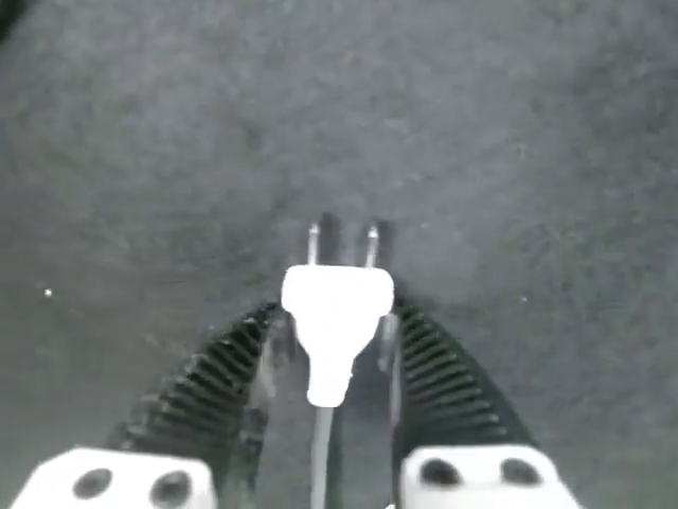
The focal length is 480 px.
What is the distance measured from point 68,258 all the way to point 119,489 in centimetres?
6.4

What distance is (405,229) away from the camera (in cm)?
10.8

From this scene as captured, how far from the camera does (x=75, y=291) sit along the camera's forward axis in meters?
0.120

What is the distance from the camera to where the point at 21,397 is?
0.457ft

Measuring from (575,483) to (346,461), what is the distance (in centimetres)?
6.9

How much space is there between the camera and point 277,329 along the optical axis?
0.111 m

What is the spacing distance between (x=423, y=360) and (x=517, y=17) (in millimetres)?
68

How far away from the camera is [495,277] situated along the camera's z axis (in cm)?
11.3

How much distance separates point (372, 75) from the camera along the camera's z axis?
93 mm

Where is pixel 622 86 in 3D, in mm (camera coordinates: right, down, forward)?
(55, -31, 92)

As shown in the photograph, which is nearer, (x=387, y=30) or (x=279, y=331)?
(x=387, y=30)

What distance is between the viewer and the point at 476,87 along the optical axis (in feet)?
0.305

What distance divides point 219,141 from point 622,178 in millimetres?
84

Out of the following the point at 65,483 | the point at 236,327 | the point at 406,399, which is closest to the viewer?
the point at 65,483

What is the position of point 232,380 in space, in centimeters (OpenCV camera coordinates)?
(-2.0, 2.6, 9.8)

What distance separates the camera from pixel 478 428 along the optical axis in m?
0.085

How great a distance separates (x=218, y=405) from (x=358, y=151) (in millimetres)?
57

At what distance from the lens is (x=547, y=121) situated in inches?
3.75

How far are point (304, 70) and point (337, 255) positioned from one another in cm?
4.1

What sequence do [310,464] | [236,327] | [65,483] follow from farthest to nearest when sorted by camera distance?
[310,464]
[236,327]
[65,483]

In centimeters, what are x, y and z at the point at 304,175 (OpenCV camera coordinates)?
(-0.6, -1.6, 10.3)

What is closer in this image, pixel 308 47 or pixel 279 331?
pixel 308 47

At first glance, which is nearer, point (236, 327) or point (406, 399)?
point (406, 399)
